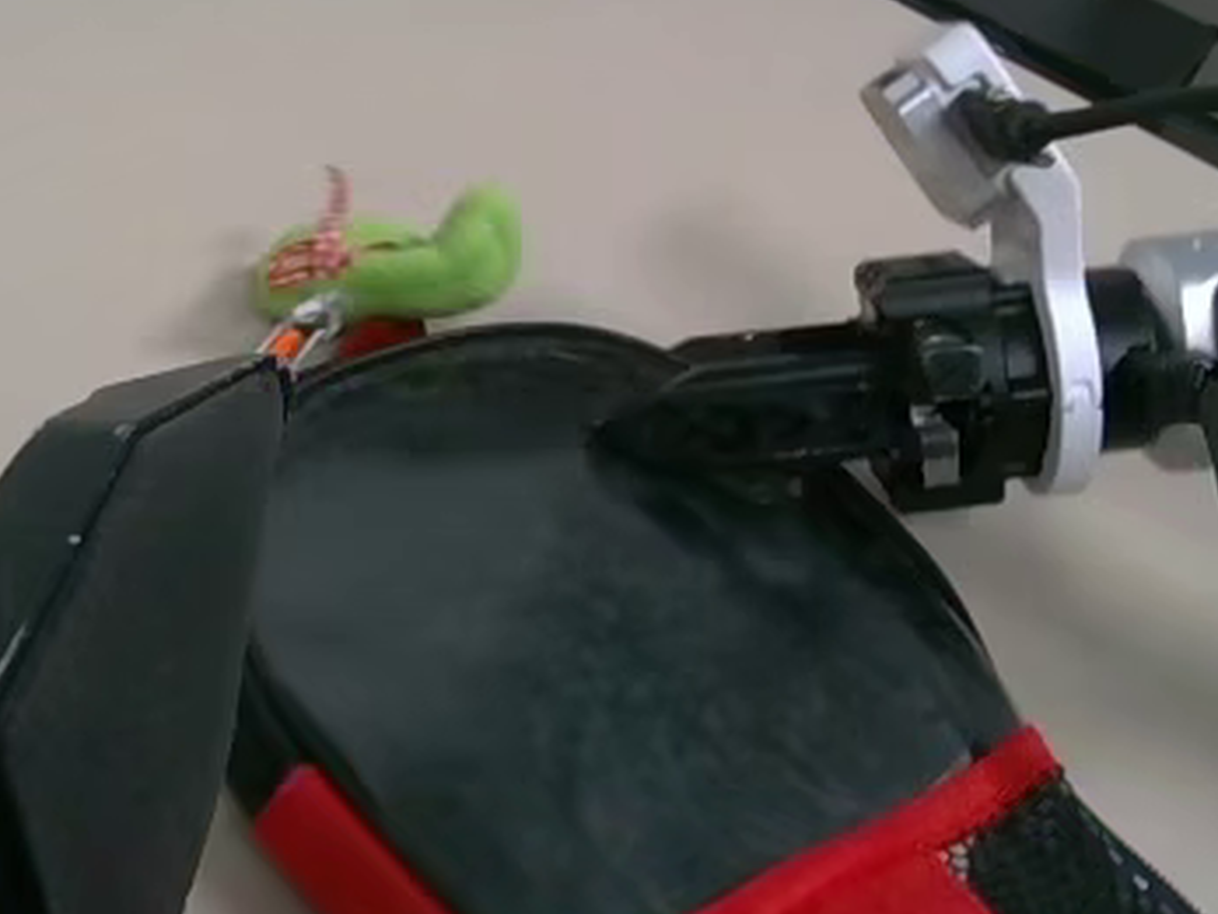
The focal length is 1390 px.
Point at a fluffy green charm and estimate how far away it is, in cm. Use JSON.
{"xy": [397, 271], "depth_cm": 34.5}
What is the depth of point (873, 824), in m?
0.258
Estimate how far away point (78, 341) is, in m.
0.322
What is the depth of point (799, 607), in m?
0.305
